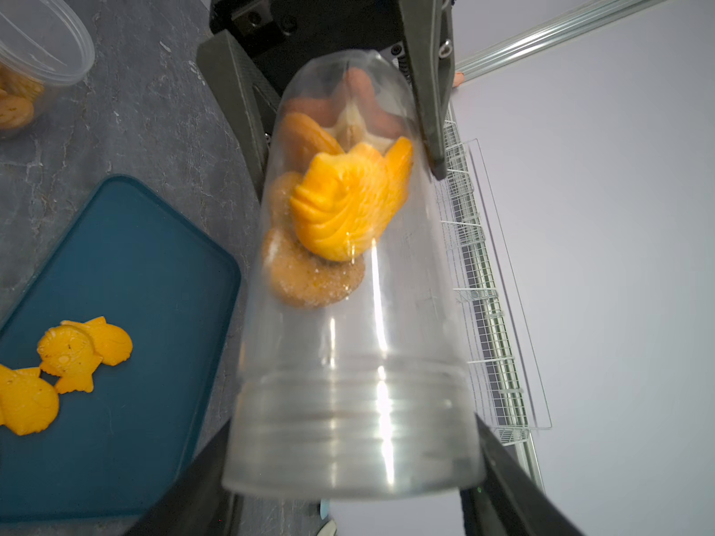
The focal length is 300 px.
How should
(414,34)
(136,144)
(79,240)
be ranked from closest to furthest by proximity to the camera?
1. (414,34)
2. (79,240)
3. (136,144)

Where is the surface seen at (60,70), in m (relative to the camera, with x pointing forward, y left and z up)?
(0.205, 0.212, 0.132)

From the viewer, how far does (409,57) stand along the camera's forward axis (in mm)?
103

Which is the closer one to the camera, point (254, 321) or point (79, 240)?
point (254, 321)

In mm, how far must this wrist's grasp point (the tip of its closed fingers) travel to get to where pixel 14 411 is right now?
302

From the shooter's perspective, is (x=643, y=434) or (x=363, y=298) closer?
(x=363, y=298)

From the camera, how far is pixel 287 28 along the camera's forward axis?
123mm

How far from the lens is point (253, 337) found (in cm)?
8.1

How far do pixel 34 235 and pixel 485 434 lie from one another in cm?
38.6

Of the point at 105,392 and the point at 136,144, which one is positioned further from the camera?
the point at 136,144

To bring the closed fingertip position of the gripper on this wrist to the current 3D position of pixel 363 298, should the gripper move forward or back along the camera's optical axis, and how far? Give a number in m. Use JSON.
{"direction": "back", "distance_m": 0.020}

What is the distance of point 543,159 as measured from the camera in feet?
2.10

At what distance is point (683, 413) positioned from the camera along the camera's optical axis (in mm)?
468

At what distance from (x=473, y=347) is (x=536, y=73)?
0.60 meters

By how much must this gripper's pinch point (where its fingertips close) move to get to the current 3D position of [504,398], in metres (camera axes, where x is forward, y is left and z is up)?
(0.442, -0.258, -0.164)

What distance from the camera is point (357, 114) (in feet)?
0.30

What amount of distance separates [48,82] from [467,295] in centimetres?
62.2

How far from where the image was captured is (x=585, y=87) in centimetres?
65.1

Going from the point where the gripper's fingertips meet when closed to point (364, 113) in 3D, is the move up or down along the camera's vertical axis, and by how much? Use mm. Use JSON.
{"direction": "up", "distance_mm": 94}

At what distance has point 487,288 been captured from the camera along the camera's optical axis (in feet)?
1.94

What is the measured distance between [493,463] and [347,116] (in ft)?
0.31

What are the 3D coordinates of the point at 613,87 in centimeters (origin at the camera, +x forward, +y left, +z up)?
(63.1, -53.1, 34.9)

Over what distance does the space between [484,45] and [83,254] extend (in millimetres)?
883

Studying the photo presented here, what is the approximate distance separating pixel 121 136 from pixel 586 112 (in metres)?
0.83

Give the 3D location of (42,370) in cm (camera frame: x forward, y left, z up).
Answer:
(25.5, 27.5, -8.4)

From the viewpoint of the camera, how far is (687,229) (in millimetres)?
525

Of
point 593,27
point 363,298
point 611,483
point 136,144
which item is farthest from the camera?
point 593,27
